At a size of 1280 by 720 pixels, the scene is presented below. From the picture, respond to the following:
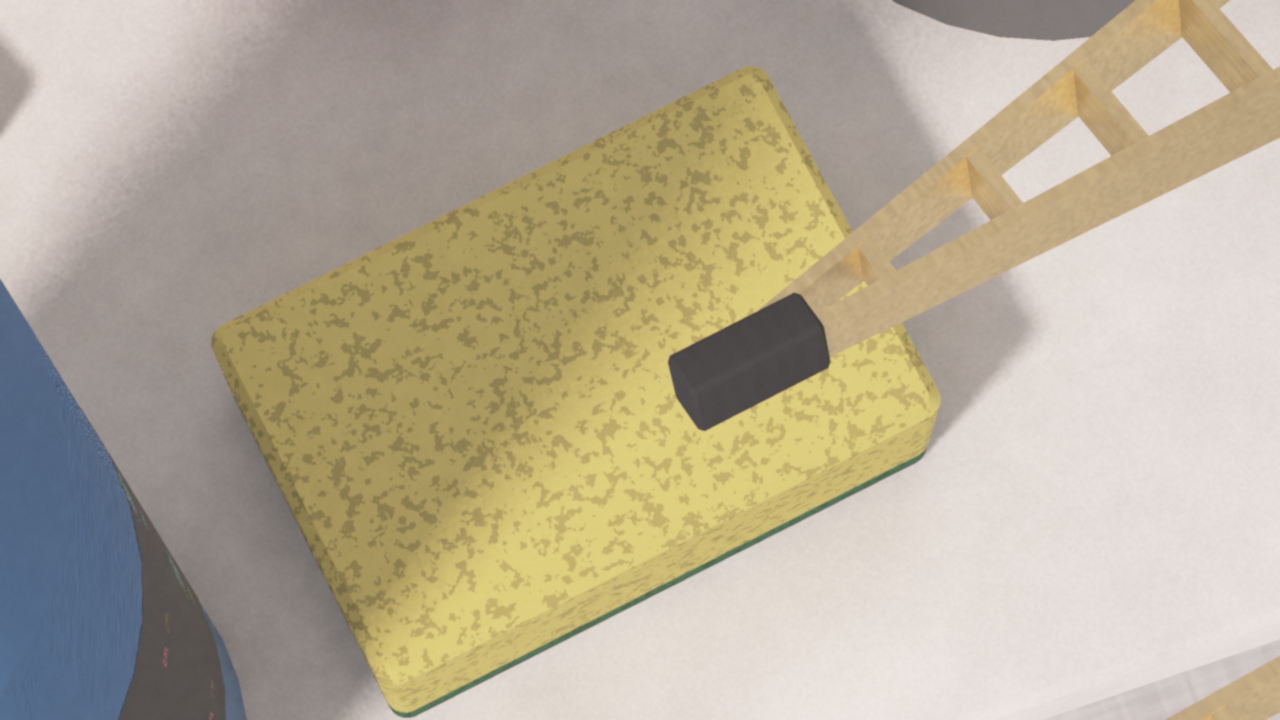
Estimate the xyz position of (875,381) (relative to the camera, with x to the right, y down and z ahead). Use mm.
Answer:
(38, 4, 704)

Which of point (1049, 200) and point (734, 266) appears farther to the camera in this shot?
point (734, 266)

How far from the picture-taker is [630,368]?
0.705m

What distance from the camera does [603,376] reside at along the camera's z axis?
2.312 ft

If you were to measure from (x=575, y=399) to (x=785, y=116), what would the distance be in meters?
0.059

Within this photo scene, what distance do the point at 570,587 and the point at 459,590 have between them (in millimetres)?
18

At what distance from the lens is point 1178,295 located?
74.9 centimetres

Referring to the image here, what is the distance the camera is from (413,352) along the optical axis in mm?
706

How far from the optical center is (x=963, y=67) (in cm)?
75.9

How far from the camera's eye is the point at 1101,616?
2.417 ft

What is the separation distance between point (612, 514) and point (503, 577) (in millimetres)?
20

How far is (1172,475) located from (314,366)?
15.1 cm

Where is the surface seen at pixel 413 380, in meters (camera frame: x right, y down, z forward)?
(-0.037, 0.003, 0.705)

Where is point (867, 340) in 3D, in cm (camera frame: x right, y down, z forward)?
(3.7, -0.3, 70.6)

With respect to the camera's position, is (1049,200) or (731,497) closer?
(1049,200)

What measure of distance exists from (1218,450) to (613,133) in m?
0.120

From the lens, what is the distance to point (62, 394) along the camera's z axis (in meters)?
0.522

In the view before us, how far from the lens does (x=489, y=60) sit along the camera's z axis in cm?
75.9

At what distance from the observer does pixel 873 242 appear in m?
0.467

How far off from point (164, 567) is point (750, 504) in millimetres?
119
